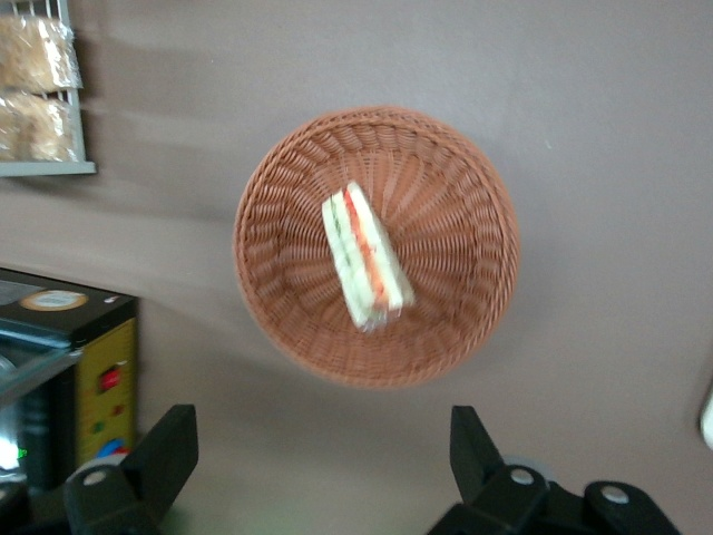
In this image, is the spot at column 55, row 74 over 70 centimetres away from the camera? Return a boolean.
false
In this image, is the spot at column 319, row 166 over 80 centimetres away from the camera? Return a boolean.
false
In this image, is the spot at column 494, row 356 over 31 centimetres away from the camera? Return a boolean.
true
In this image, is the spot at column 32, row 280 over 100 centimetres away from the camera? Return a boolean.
false
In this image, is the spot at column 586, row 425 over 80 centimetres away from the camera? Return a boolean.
false
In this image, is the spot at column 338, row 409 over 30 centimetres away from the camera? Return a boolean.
true
